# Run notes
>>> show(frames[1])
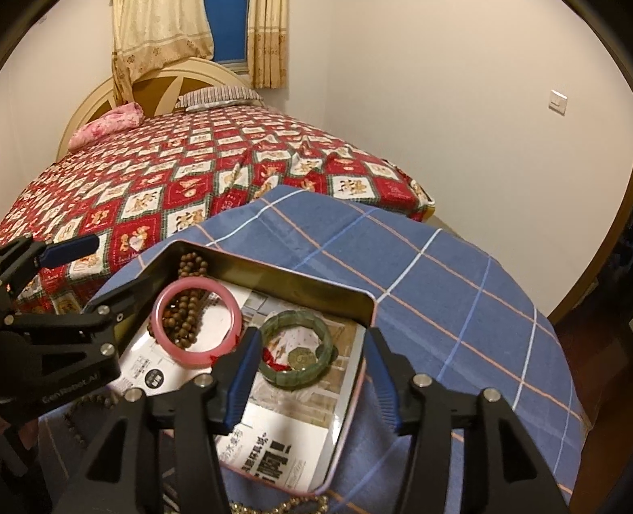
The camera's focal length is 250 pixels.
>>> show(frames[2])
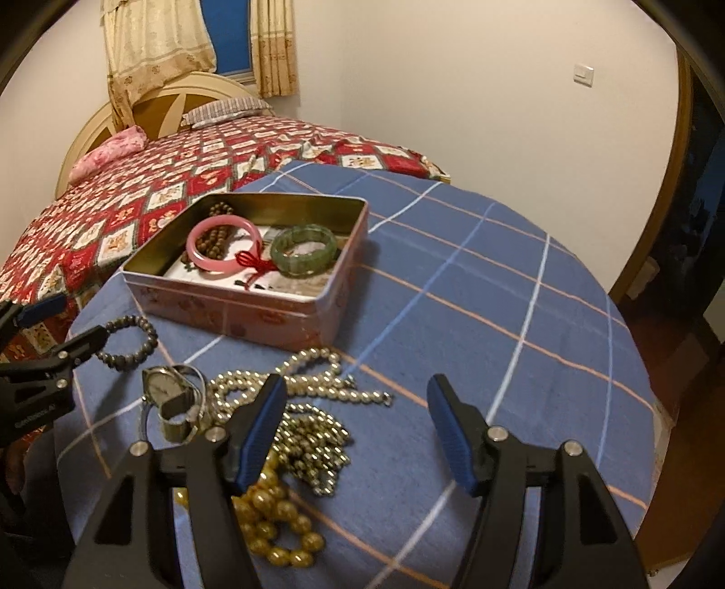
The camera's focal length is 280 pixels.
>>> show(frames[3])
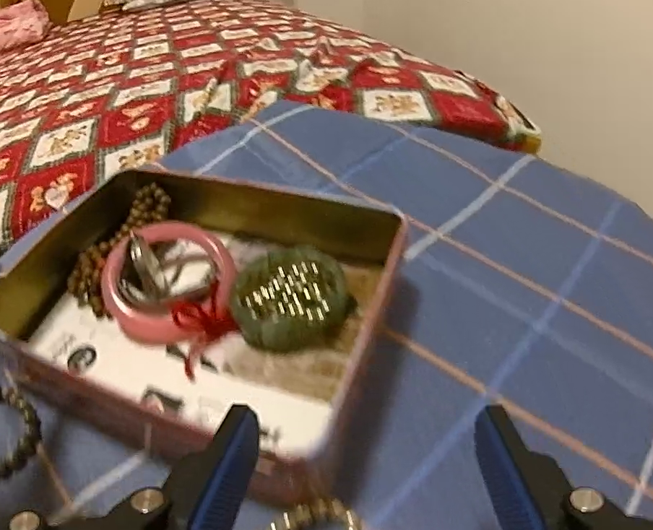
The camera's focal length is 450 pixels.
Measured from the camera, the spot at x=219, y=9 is 123.9 centimetres away.
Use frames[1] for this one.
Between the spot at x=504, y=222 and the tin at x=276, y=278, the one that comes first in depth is the tin at x=276, y=278.
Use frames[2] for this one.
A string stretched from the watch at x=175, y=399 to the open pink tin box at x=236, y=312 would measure 7.0 centimetres.
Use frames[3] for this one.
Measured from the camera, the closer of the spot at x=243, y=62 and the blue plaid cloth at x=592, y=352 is the blue plaid cloth at x=592, y=352.
